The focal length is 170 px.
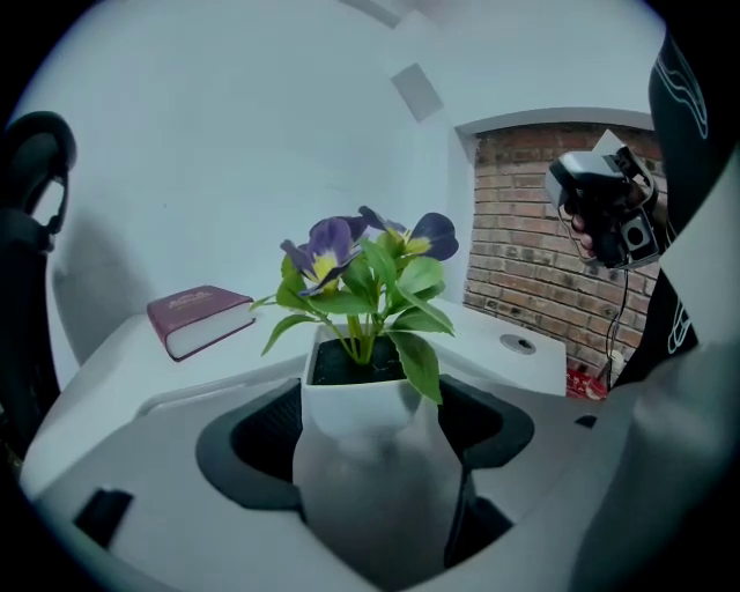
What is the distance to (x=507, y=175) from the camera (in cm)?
50.3

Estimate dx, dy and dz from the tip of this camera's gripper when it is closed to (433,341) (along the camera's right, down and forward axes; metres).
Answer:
(0.086, 0.018, 0.141)

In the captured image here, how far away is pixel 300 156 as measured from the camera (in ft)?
1.25

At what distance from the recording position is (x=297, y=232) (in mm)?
441

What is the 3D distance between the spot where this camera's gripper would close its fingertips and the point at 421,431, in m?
0.06

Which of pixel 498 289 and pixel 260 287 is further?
pixel 498 289

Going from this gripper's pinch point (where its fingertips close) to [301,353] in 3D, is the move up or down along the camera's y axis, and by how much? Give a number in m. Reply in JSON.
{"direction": "down", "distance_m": 0.024}

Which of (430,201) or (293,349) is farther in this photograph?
(430,201)

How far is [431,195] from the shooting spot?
596 millimetres

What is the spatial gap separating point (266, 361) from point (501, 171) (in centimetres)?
93.2

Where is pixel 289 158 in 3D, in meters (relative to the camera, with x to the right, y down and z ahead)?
(-0.215, -0.360, 0.368)

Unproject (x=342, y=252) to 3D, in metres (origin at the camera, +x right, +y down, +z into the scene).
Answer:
(-0.015, -0.022, 0.088)

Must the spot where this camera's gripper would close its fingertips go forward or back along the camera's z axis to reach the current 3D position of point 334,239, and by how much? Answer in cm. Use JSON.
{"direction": "back", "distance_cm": 2.2}

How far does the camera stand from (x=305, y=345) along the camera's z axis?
0.756ft

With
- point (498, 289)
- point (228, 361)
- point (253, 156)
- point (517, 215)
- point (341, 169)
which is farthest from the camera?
point (498, 289)

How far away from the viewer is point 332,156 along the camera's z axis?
429 mm

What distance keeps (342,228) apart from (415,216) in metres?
0.67

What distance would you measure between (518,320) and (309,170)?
894 mm

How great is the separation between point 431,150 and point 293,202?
1.844 ft

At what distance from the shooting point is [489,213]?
60.1 cm

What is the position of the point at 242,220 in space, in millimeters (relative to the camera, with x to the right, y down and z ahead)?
(-314, -181, 349)

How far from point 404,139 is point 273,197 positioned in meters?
0.54

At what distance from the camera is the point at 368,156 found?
0.49 metres

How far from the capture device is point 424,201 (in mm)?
625

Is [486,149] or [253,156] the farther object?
[486,149]

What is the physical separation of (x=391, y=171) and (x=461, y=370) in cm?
65.2

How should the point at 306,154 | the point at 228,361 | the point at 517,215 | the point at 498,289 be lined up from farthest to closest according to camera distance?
the point at 498,289, the point at 517,215, the point at 306,154, the point at 228,361
